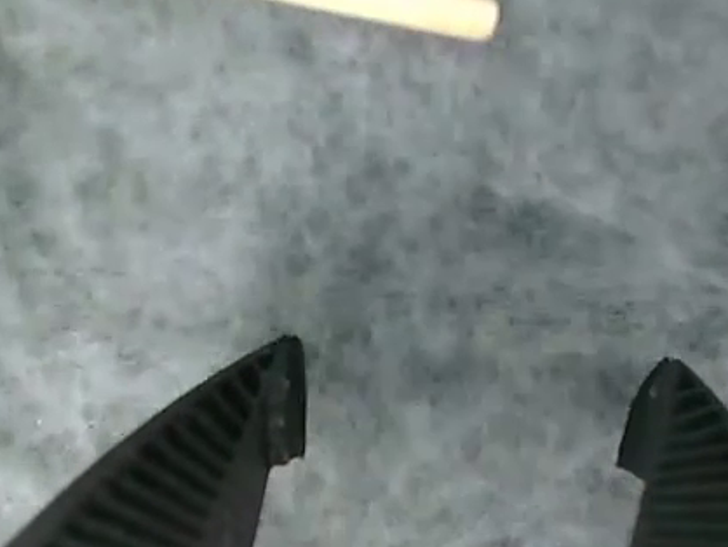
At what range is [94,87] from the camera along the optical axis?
0.111 meters

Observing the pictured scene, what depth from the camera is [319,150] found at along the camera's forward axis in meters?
0.114

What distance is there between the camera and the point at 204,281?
0.393 feet

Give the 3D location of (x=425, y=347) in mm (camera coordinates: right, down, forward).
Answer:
(10, 12, 123)

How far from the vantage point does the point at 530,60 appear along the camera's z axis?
0.365ft

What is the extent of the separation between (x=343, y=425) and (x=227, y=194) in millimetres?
41

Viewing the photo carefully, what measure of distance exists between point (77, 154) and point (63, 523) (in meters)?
0.053

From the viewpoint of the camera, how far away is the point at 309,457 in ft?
0.420

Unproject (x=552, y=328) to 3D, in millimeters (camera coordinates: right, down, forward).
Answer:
(29, 9, 123)

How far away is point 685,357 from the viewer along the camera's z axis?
0.410 ft

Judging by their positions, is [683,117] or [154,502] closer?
[154,502]

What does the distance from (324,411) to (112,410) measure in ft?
0.110

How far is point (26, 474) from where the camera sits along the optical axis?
0.419 ft

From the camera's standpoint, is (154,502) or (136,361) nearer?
(154,502)

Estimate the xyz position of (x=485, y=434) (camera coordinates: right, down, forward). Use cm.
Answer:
(1.9, 2.6, 12.8)

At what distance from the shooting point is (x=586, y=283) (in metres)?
0.121

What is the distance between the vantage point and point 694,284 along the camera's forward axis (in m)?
0.121

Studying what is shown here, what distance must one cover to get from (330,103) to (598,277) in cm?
4.9

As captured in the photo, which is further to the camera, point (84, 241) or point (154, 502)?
point (84, 241)

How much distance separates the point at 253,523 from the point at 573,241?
0.062 metres

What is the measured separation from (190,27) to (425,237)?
4.5cm
